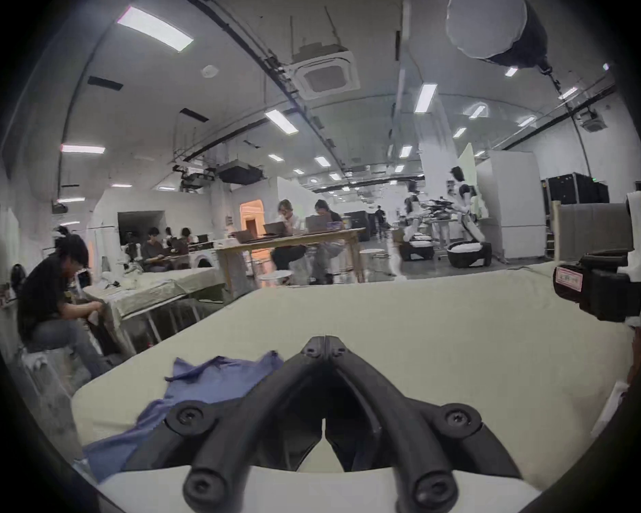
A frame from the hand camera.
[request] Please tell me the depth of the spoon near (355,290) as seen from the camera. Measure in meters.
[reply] I can't spot any spoon.
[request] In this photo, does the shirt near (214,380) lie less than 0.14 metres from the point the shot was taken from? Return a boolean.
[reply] False
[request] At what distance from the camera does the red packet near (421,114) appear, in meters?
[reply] I can't see the red packet here.
